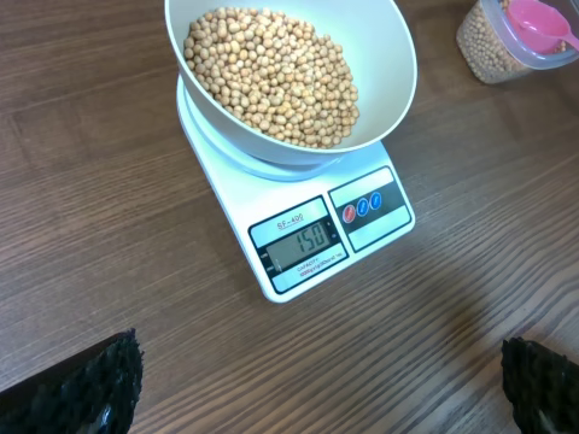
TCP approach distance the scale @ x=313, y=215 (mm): 206
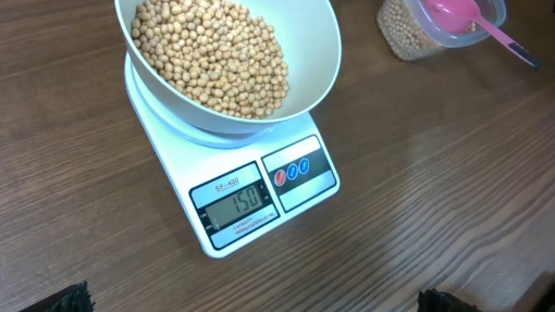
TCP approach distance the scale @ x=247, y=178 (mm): 206
